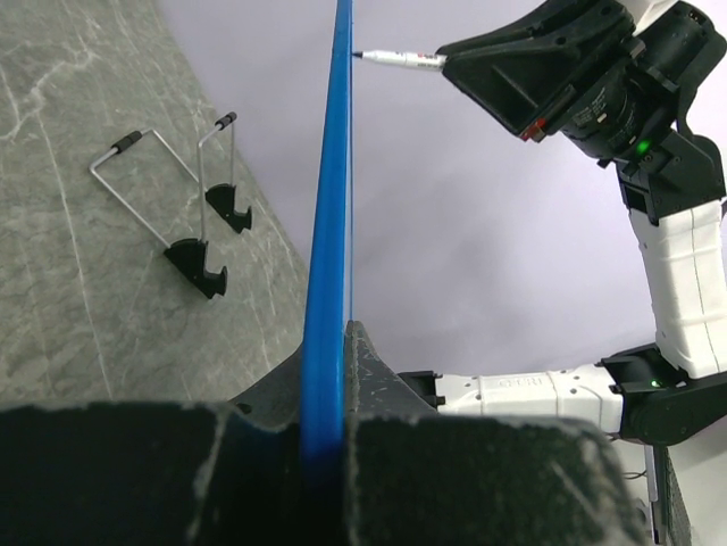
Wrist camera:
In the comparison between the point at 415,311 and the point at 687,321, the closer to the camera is the point at 687,321.
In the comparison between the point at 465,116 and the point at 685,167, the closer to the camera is the point at 685,167.
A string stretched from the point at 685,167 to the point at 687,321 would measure 6.0 inches.
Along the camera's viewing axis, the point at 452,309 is 31.1 inches out.
